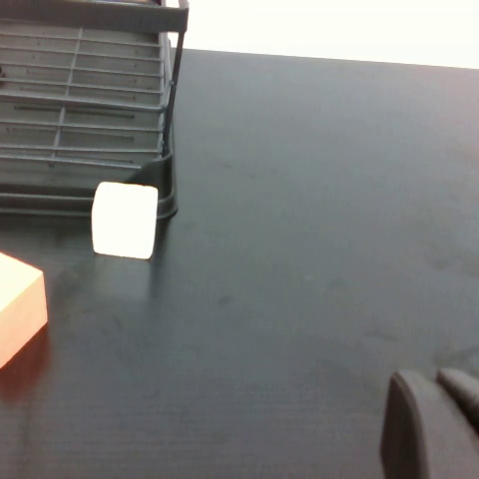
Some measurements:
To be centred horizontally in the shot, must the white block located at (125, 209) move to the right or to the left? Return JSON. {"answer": "right"}
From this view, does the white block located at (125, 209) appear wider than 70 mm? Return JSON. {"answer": false}
